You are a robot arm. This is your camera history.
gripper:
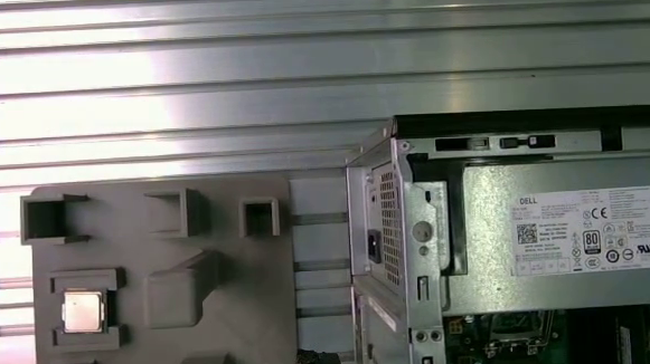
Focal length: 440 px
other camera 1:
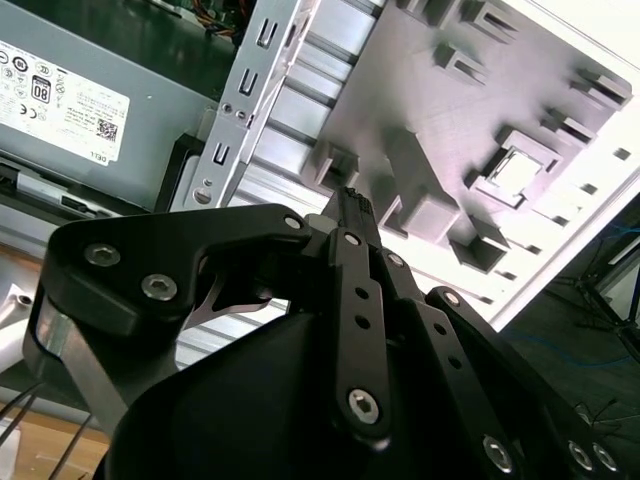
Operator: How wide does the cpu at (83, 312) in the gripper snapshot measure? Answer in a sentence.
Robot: The cpu at (83, 312) in the gripper snapshot is approximately 3.4 centimeters in width.
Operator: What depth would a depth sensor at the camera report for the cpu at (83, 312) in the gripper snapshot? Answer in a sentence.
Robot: Along the camera's viewing axis, the cpu at (83, 312) in the gripper snapshot is 35.6 centimeters out.
